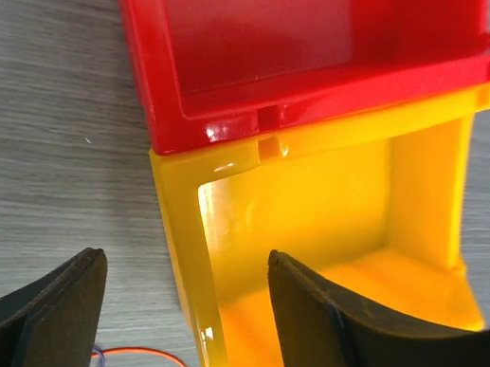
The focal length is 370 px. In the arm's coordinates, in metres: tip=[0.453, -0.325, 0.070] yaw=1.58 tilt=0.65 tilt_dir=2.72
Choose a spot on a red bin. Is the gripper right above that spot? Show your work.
Red bin: pixel (269, 61)
Spot straight below the gripper: (185, 259)
Gap right in the picture ≈ 0.059 m
Gap up in the picture ≈ 0.079 m
Picture right, in the arm's axes = (cos(yaw), sin(yaw)) = (cos(1.58), sin(1.58)) = (-0.009, 1.000)
Picture up, in the arm's axes = (-sin(yaw), cos(yaw)) = (-1.000, -0.009)
Move = gap right × picture right + gap up × picture up = 0.059 × (-0.009, 1.000) + 0.079 × (-1.000, -0.009) = (-0.080, 0.058) m
Goal = tip + move = (0.453, -0.325) + (-0.080, 0.058) = (0.373, -0.267) m
Length of the move = √((-0.080)² + 0.058²) = 0.099 m
Lined up (within 0.02 m)? 0.099 ≥ 0.02, so no
